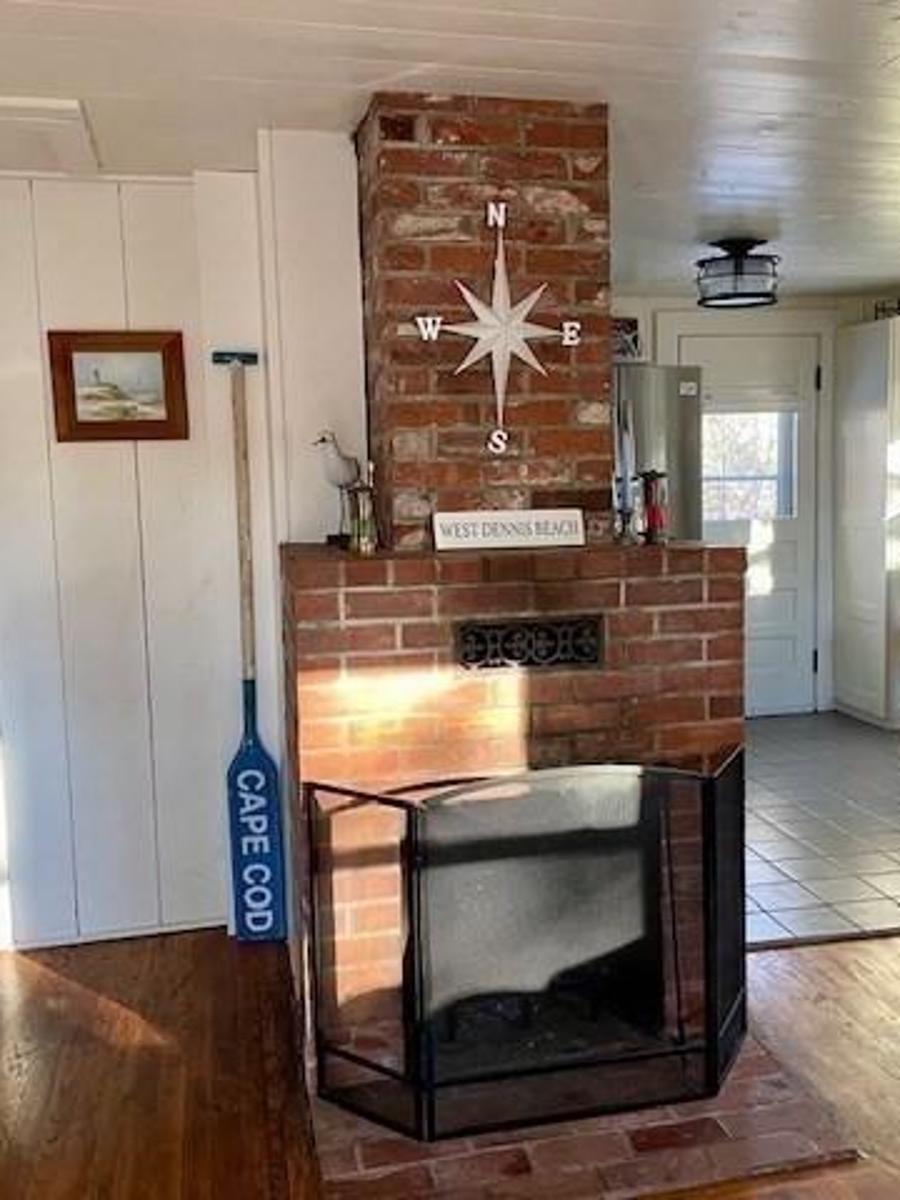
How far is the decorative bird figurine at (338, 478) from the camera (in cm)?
284.8
